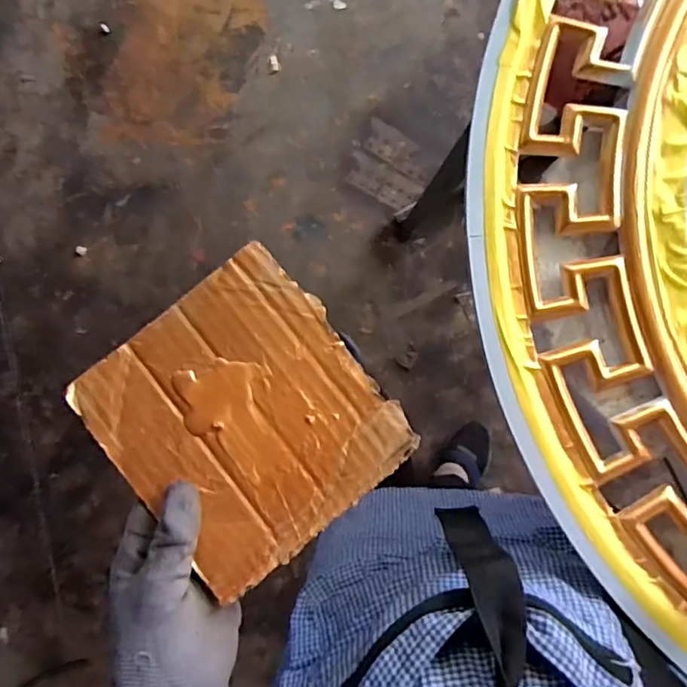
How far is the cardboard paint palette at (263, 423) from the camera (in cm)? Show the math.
Opposite edges: (160, 313), (325, 528)
Real span: about 16.2 cm
Span in pixels = sqrt((325 - 160)^2 + (528 - 313)^2) = 271 px
Focal length: about 560 px
Distance from the camera = focal length * real span / span in pixels = 560 * 16.2 / 271 = 33.5 cm
